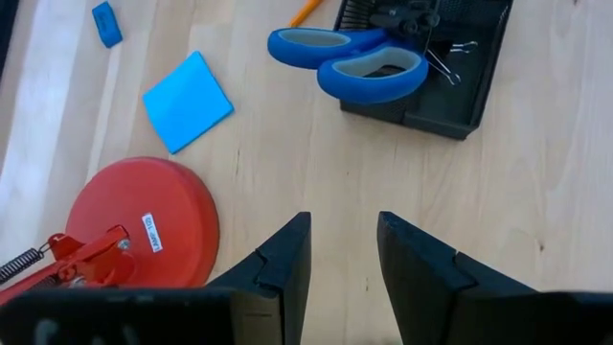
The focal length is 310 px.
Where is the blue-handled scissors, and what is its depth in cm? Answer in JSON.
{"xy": [377, 53], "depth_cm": 15.6}
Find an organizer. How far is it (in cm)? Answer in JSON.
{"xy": [442, 110], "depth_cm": 25.8}
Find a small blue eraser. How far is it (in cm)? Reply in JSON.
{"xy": [109, 33], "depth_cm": 33.8}
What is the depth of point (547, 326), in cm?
3.7
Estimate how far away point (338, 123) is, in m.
0.28
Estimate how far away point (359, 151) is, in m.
0.27
